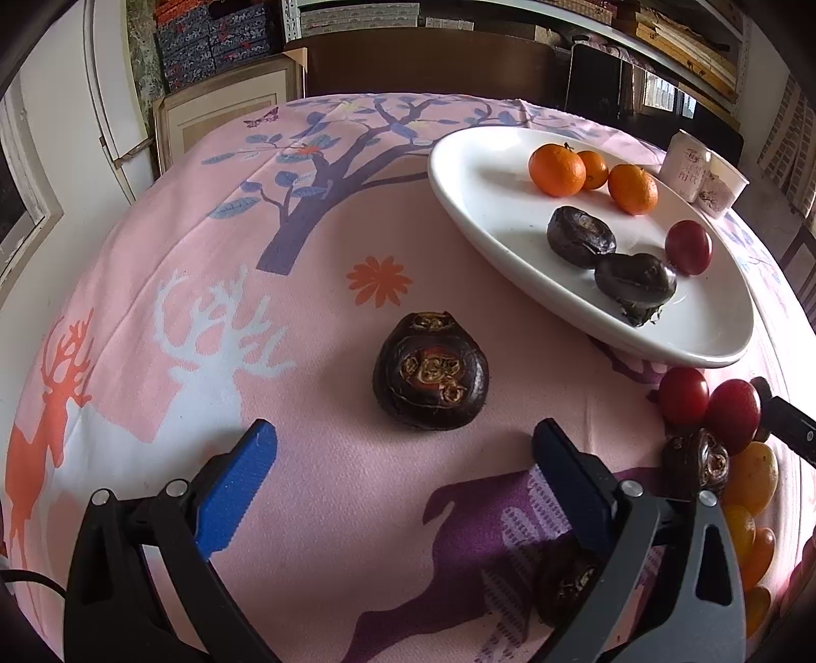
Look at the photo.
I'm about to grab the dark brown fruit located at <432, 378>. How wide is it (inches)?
My estimate is 1.6 inches.
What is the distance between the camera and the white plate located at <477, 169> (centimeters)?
Somewhere near 20.6 centimeters.
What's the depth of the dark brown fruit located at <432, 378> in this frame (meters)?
Approximately 0.106 meters.
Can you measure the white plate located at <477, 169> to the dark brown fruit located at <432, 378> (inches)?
Roughly 6.9 inches in a straight line.
